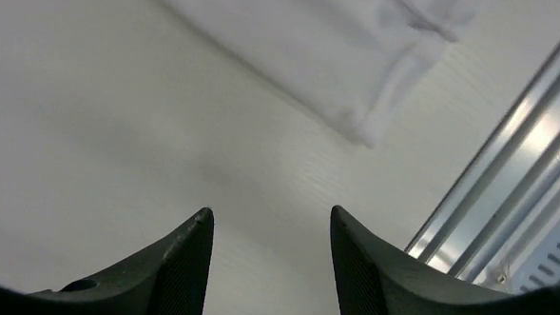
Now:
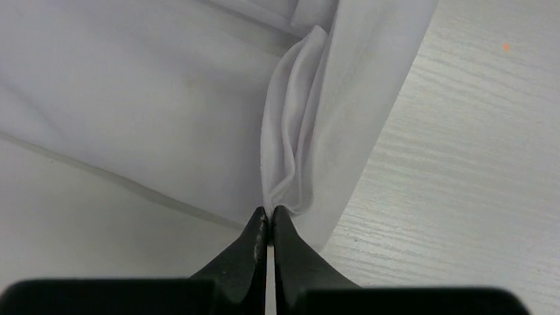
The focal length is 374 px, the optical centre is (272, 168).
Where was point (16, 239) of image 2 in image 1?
[62, 19]
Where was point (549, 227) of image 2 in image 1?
[440, 138]
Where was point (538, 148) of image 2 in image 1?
[454, 84]
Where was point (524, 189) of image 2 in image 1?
[435, 108]
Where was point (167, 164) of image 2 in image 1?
[205, 1]
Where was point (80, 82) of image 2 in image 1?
out of view
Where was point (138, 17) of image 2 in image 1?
out of view
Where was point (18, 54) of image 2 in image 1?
out of view
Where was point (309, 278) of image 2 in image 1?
on the gripper
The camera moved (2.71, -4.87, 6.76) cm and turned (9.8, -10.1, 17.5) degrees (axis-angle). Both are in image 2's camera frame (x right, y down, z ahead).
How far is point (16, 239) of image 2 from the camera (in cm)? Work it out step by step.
In image 1: (62, 19)
Lens distortion: small
Without the rotation = (62, 19) rotated by (-9.8, 10.1, -17.5) degrees = (126, 149)
Shift in x = 126 − 16 = 110 px
Pixels from centre = 126 − 272 = -146 px
Depth = (focal length × move right − pixels from centre × move ahead) ÷ shift = (374 × 2.71 − (-146) × 6.76) ÷ 110 = (1013.54 − (-986.96)) ÷ 110 = 2000.5 ÷ 110 = 18.2 cm
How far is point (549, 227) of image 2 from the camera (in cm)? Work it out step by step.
In image 1: (440, 138)
Lens distortion: small
Without the rotation = (440, 138) rotated by (-9.8, 10.1, -17.5) degrees = (514, 137)
Shift in y = 137 − 227 = -90 px
Pixels from centre = 137 − 168 = -31 px
Depth = (focal length × move down − pixels from centre × move ahead) ÷ shift = (374 × (-4.87) − (-31) × 6.76) ÷ (-90) = (-1821.38 − (-209.56)) ÷ (-90) = -1611.82 ÷ (-90) = 17.9 cm
